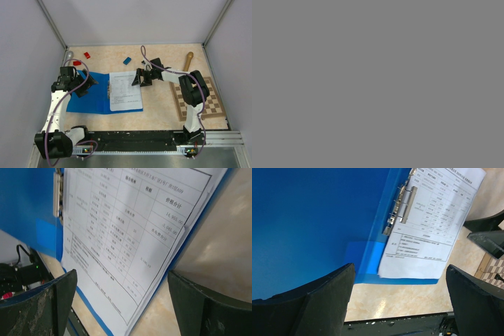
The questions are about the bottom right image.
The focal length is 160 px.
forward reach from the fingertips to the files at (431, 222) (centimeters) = 19.9
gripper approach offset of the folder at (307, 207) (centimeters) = 10.7
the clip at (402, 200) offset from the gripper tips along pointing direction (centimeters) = 18.1
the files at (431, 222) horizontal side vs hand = right
